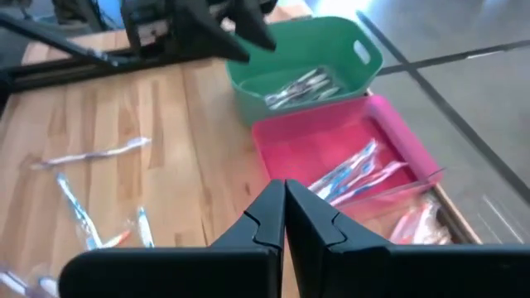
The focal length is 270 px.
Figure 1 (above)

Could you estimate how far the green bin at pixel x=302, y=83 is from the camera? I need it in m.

0.582 m

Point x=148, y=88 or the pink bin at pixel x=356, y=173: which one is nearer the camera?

the pink bin at pixel x=356, y=173

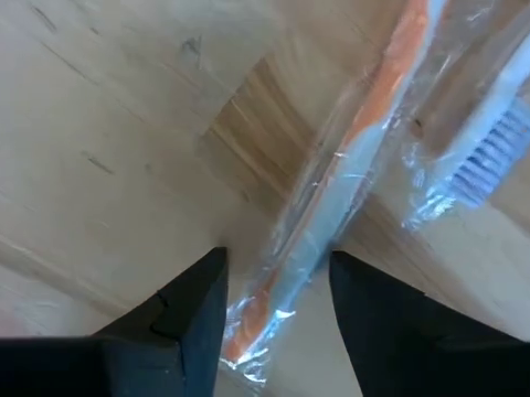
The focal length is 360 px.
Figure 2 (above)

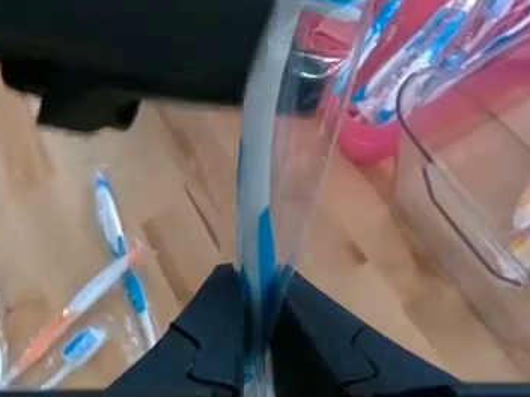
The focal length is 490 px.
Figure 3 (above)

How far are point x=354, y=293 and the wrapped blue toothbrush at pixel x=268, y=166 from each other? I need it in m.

0.263 m

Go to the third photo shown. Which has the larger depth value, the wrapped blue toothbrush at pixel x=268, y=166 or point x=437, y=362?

point x=437, y=362

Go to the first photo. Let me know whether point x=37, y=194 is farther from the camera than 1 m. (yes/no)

no

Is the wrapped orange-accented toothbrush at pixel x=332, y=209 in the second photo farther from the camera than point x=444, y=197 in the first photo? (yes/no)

no

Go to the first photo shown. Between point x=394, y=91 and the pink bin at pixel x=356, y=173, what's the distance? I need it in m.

1.568 m

